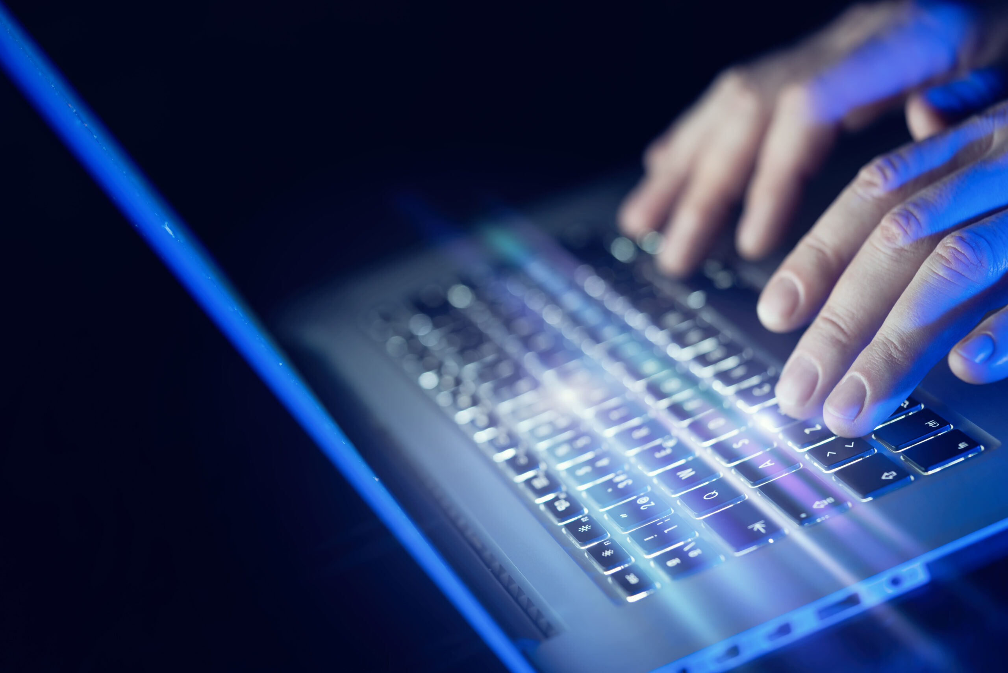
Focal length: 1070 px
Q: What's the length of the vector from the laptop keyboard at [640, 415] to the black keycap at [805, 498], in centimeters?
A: The distance separating the laptop keyboard at [640, 415] and the black keycap at [805, 498] is roughly 6.7 centimeters.
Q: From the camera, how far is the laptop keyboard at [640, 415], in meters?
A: In this image, the depth of the laptop keyboard at [640, 415] is roughly 0.351 meters.
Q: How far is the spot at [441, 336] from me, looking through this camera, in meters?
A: Measured from the camera, the spot at [441, 336] is 0.422 meters away.
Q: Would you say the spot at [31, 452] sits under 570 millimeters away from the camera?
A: yes
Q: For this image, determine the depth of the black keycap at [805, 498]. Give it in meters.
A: The black keycap at [805, 498] is at a depth of 0.301 meters.
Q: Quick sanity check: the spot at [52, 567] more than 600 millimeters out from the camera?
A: no
